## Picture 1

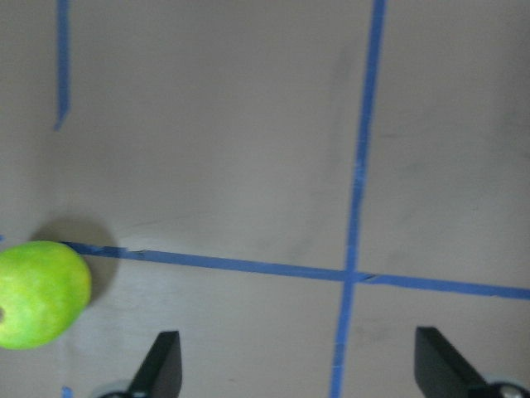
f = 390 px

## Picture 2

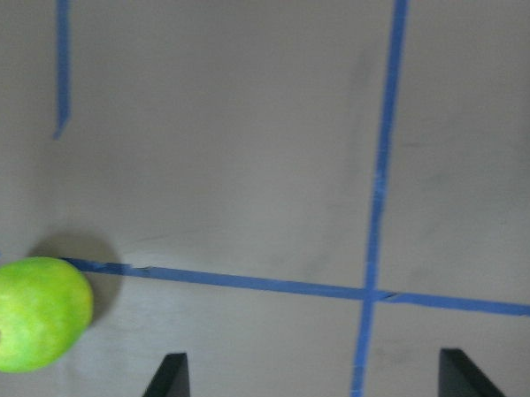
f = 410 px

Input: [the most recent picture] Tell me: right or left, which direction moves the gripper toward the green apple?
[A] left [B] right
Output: [A] left
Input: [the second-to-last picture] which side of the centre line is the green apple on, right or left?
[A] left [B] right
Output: [A] left
